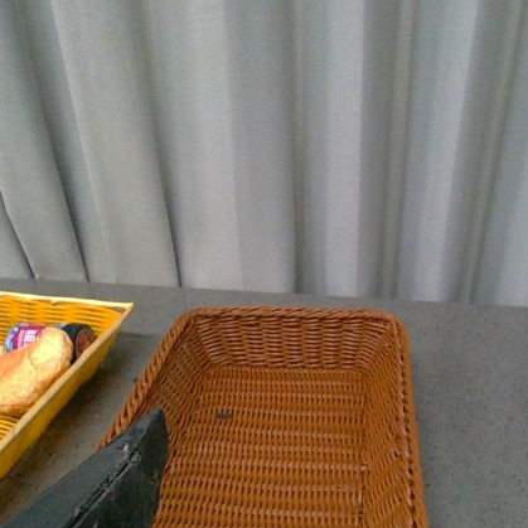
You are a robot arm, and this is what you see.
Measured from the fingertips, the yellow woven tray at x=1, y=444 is 39.6cm away.
